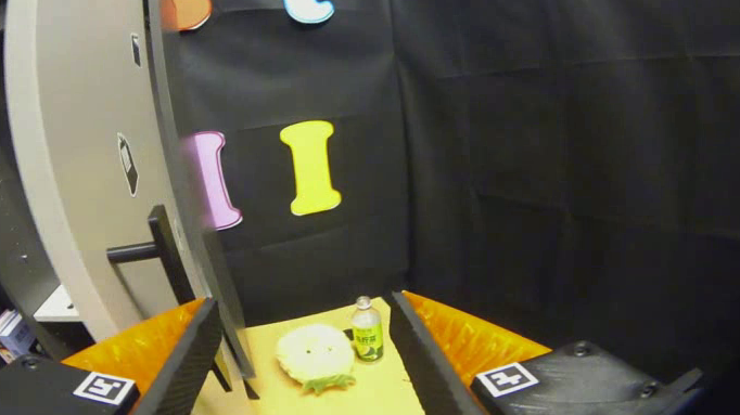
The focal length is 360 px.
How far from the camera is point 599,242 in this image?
2.206 ft

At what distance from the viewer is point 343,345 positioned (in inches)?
26.17

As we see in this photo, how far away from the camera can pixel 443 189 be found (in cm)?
109.3

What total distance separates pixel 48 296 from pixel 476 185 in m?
1.050

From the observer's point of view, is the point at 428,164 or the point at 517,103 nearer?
the point at 517,103

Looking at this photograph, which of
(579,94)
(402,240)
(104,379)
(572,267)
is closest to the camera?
(104,379)

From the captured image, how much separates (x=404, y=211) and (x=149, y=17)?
3.240 feet

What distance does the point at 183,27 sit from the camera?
2.422 ft

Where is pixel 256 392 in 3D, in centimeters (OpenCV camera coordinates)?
(-20.9, 46.2, 62.9)

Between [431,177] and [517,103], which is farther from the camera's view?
[431,177]

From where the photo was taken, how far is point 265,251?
102.3 centimetres

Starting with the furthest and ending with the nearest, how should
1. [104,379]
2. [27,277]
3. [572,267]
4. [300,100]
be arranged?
[300,100], [572,267], [27,277], [104,379]

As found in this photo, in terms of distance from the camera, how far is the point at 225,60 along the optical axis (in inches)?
32.40

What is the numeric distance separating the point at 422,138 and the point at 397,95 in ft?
0.572

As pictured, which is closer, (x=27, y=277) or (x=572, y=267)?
(x=27, y=277)

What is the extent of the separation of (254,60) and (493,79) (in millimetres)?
643

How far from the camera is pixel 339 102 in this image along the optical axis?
3.273 feet

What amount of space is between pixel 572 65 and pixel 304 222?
33.81 inches

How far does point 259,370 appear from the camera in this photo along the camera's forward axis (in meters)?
0.699

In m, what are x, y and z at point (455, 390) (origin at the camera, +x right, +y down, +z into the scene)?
(0.025, 0.058, 0.083)

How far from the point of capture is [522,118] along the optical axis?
0.770m

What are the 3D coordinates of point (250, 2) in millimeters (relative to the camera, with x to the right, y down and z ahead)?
(-321, -658, 801)

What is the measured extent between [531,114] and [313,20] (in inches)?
26.88
